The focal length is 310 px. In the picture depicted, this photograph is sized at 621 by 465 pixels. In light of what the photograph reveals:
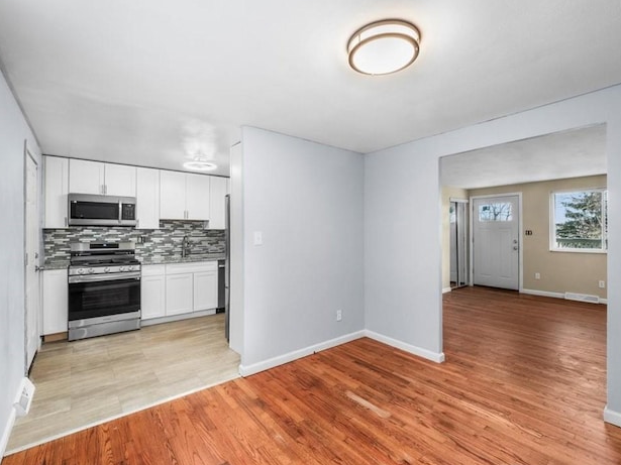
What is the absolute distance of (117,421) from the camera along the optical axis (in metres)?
2.26

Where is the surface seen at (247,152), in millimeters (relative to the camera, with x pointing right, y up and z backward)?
(-593, 757, -2975)

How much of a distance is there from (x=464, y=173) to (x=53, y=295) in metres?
6.28

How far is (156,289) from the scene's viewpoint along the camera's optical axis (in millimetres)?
4514

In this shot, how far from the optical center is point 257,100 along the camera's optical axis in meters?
2.38

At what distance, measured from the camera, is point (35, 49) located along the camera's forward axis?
173cm

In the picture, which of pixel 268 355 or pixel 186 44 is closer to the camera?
pixel 186 44

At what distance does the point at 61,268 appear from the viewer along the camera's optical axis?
3875mm

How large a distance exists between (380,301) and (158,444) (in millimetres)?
2622

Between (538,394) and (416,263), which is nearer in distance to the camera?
(538,394)

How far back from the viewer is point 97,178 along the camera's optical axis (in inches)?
165

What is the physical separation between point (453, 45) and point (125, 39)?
1722mm

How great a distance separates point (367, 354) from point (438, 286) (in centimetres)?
106

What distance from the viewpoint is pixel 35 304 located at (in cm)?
352

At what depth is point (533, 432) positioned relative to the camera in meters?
2.08

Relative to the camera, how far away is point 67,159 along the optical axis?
4005 millimetres

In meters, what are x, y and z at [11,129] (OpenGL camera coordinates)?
(-2.09, 0.72, -2.20)

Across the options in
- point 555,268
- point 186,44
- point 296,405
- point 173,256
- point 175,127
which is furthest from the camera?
point 555,268

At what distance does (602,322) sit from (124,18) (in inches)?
249

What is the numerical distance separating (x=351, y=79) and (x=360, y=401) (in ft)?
7.82

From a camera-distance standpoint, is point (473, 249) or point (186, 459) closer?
point (186, 459)

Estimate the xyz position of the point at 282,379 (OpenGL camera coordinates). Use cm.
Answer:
(-26, -135, -286)

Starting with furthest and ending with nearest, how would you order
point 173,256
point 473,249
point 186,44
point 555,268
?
point 473,249 → point 555,268 → point 173,256 → point 186,44
